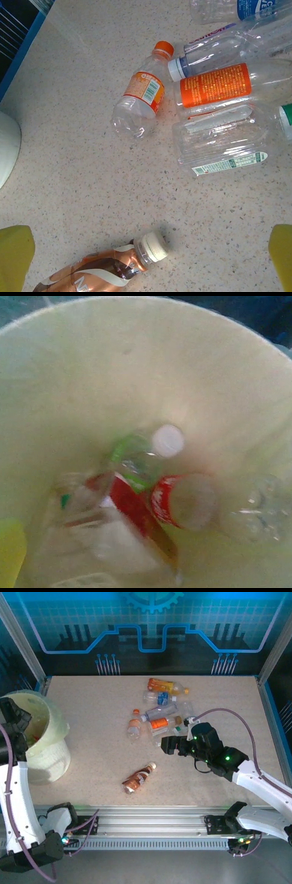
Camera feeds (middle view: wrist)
The gap between the jaw tips and the red-labelled bottle at (175, 499) is about 24.1 cm.
The side of the gripper that the green-labelled bottle at (138, 457) is on is the left.
The gripper's remaining advance to be level with the green-labelled bottle at (138, 457) is 21.3 cm.
